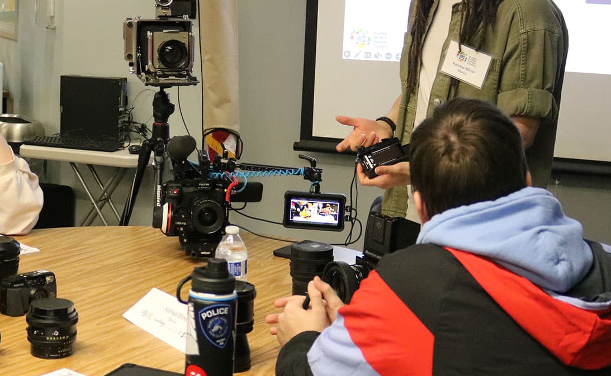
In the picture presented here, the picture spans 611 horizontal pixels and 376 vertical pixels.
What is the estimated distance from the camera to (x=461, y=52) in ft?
8.58

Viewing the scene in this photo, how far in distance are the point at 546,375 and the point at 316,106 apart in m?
3.20

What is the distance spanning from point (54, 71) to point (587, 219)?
280cm

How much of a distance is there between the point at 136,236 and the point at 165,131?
0.60 m

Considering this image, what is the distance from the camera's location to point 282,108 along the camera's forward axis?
4493 millimetres

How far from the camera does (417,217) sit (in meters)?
2.69

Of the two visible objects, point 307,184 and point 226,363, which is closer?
point 226,363

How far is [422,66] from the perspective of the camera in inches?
111

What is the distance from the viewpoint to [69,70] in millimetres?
4547

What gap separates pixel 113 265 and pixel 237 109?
2.17m

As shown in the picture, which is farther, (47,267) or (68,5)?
(68,5)

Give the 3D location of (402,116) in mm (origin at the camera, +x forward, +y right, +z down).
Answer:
(2882, 306, -229)

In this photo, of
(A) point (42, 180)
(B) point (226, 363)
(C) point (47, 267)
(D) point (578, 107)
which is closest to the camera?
(B) point (226, 363)

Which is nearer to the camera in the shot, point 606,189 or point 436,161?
point 436,161

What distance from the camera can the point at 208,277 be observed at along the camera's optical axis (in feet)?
4.22

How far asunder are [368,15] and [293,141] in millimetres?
741

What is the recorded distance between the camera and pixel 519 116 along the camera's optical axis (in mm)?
2523

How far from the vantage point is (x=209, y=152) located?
13.9 feet

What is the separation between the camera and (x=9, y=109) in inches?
224

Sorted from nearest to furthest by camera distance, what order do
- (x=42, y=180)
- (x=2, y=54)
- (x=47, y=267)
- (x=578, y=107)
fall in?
(x=47, y=267), (x=578, y=107), (x=42, y=180), (x=2, y=54)

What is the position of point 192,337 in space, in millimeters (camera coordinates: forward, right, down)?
(1319, -168, 222)

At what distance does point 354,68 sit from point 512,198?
3.03 m

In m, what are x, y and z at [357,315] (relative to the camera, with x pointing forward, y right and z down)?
(1.32, 0.07, 0.19)
